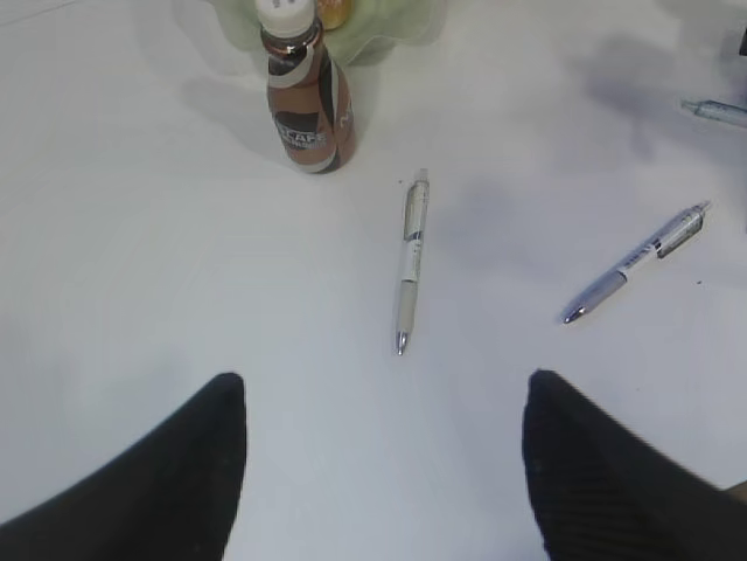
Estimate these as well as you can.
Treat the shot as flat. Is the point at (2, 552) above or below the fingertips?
In the shot, the point at (2, 552) is below the fingertips.
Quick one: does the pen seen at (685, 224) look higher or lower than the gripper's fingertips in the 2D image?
The pen seen at (685, 224) is higher in the 2D image.
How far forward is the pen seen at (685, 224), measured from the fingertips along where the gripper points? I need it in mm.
308 mm.
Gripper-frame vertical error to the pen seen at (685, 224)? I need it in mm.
The gripper should go 55 mm down.
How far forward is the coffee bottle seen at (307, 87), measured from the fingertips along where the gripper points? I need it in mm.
278 mm.
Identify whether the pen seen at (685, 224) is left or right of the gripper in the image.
Looks like right.
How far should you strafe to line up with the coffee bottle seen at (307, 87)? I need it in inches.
1.8 in to the left or so.
